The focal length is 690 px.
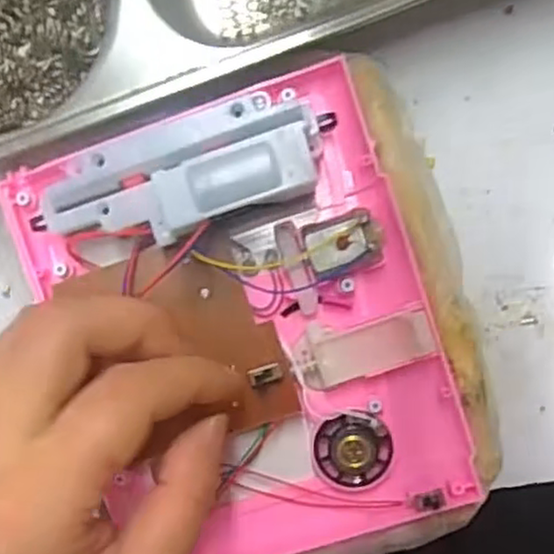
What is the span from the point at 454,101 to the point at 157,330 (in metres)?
0.160

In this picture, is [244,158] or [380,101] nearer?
[244,158]

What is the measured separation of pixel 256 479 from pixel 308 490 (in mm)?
21

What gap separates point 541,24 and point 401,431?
168 millimetres

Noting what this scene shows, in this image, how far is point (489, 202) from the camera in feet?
0.952

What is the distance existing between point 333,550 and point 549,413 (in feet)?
0.351

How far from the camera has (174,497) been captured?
0.661 ft

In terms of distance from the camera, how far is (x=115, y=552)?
195 millimetres

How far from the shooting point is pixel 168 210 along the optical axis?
0.738 ft

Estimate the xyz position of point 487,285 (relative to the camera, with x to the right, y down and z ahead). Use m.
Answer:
(0.085, 0.004, 0.288)

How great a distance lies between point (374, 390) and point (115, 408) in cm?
11.0

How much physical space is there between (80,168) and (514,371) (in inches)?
7.40

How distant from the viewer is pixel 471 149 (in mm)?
291

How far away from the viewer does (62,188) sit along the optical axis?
0.237 m

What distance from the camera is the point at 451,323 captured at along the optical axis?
0.805 feet

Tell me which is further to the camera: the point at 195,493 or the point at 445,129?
the point at 445,129

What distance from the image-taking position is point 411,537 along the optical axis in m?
0.251

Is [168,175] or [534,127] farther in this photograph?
[534,127]

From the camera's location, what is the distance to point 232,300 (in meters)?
0.254

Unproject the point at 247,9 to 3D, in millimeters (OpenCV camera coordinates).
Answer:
(-12, -103, 282)

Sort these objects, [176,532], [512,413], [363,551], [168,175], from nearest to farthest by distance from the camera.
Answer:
1. [176,532]
2. [168,175]
3. [363,551]
4. [512,413]

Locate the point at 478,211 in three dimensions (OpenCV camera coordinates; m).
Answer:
(0.081, -0.025, 0.290)

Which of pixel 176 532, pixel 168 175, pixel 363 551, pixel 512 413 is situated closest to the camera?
pixel 176 532
